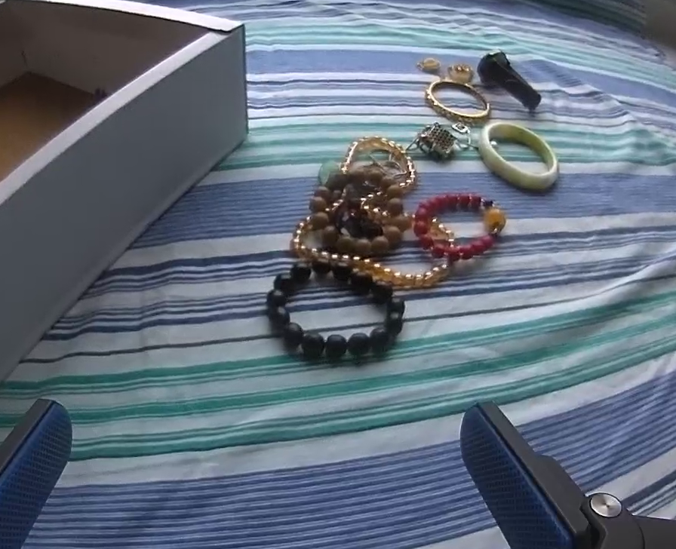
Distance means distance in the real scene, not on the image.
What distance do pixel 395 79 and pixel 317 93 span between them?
0.287 ft

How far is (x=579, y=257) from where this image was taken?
0.33 meters

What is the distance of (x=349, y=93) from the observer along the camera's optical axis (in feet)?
1.35

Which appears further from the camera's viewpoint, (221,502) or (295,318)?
(295,318)

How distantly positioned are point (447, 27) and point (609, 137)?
25.0cm

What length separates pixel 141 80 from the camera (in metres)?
0.23

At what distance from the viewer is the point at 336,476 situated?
0.22 m

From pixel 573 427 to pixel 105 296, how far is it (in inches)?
11.67

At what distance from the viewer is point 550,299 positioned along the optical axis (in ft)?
0.98

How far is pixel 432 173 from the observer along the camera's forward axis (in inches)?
14.10

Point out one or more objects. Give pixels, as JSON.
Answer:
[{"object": "black bead bracelet", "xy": [334, 313]}, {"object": "red bead bracelet", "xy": [459, 225]}, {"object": "pale green bangle", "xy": [517, 145]}, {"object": "gold bangle", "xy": [456, 98]}]

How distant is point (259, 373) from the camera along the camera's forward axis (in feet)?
0.81

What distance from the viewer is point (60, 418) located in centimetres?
9.5

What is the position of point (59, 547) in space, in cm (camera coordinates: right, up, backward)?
(-13.1, -13.7, -17.0)

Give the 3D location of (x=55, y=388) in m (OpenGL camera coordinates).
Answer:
(-0.154, -0.065, -0.218)

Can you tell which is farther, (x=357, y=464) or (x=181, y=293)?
(x=181, y=293)

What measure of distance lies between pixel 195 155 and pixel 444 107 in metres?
0.23

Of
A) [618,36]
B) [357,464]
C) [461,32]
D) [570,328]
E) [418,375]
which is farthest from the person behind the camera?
[618,36]
